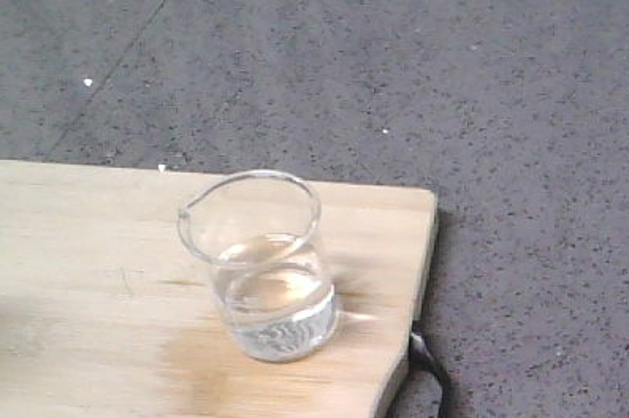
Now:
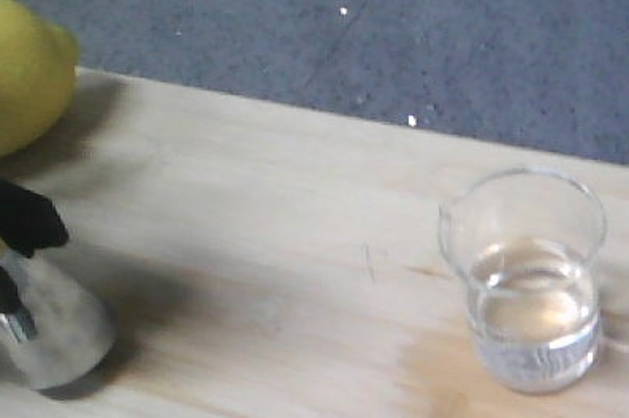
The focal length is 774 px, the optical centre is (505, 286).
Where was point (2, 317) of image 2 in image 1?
out of view
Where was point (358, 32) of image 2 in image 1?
[104, 99]
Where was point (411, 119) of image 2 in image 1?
[160, 166]
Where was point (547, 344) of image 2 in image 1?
[290, 317]
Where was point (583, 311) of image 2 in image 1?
[318, 285]
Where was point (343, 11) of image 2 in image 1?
[87, 83]
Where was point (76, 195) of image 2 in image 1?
out of view
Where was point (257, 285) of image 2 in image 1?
[15, 314]
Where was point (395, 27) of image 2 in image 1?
[140, 93]
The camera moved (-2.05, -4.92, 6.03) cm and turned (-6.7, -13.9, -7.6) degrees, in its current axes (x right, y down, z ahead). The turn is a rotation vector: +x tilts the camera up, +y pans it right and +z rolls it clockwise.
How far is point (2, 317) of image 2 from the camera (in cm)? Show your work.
Match in image 1: out of view, so can't triangulate
Estimated depth ≈ 24.4 cm
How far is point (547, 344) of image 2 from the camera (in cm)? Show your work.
Match in image 1: (290, 317)
Lens distortion: small
Without the rotation = (290, 317) rotated by (6.7, 13.9, 7.6) degrees = (486, 211)
Disparity in y = 211 - 344 = -133 px
Pixels from centre = 211 - 286 = -75 px
Depth = (focal length * move down - pixels from centre * move ahead) / disparity = (774 * (-4.92) - (-75) * 6.03) / (-133) = (-3808.08 - (-452.25)) / (-133) = -3355.83 / (-133) = 25.2 cm
